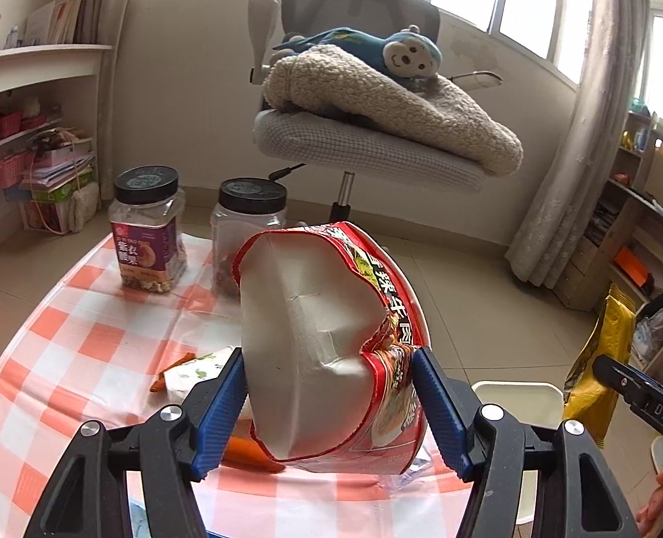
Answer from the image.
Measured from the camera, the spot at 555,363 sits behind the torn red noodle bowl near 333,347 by 29.4 inches.
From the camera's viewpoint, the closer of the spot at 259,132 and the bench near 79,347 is the bench near 79,347.
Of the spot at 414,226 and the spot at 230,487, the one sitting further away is the spot at 414,226.
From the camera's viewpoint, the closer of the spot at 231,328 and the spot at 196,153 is the spot at 231,328.
